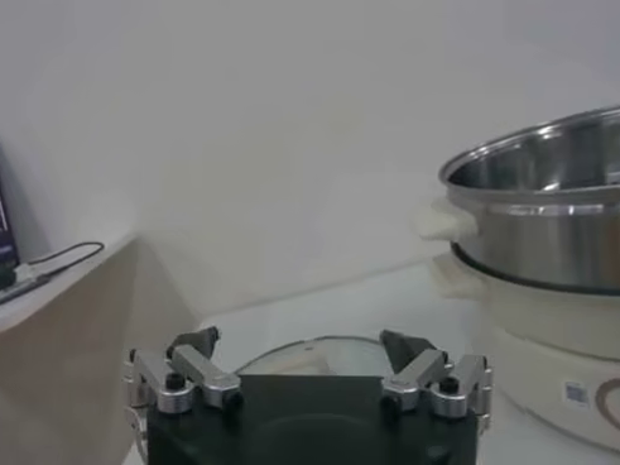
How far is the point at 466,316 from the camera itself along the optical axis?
56.5 cm

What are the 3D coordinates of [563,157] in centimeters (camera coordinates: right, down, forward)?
(28.8, -8.5, 48.9)

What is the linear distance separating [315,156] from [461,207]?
39.0 centimetres

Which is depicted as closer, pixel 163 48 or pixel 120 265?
pixel 163 48

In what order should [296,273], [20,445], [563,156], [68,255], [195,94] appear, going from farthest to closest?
[20,445] → [296,273] → [195,94] → [68,255] → [563,156]

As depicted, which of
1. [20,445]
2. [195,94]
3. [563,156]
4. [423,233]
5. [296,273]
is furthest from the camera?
[20,445]

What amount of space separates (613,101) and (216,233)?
0.676 metres

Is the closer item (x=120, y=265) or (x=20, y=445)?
(x=120, y=265)

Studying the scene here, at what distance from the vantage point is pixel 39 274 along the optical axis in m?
0.557

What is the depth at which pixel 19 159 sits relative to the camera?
0.734 metres

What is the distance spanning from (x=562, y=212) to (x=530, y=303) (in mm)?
84

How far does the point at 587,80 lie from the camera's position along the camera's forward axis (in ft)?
2.156

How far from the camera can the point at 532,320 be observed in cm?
33.5

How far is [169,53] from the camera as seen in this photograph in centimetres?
67.7

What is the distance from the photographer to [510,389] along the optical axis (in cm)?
39.9

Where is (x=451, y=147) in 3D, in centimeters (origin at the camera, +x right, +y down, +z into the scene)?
(23.2, -14.0, 70.0)

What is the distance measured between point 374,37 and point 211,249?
1.495 ft

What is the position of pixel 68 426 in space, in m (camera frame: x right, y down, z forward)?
(-0.546, 0.438, 0.897)

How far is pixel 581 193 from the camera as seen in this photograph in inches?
10.38

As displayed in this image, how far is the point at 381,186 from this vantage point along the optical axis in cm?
72.3

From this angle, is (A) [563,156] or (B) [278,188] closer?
(A) [563,156]

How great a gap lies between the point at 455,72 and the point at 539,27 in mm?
132

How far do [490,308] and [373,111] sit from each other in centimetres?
41.3
